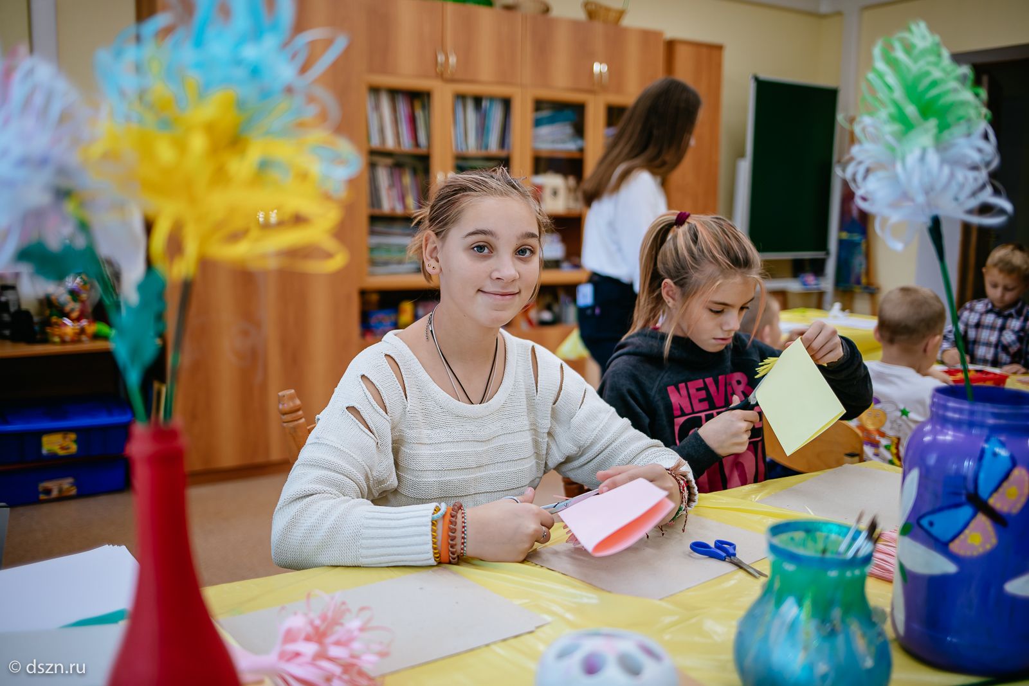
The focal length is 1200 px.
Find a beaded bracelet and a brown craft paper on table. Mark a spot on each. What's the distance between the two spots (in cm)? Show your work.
Beaded bracelet: pixel (454, 534), depth ≈ 132.8 cm
Brown craft paper on table: pixel (406, 619), depth ≈ 119.5 cm
Offset in the image plane ≈ 7.5 cm
Depth offset = 132.8 - 119.5 = 13.3 cm
Straight-line distance = sqrt(offset in the image plane^2 + depth offset^2) = sqrt(7.5^2 + 13.3^2) = 15.3 cm
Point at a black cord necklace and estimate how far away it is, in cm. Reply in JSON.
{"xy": [454, 373], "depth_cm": 159.5}
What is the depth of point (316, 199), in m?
0.91
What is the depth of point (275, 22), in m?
0.89
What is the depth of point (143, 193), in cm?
88.8
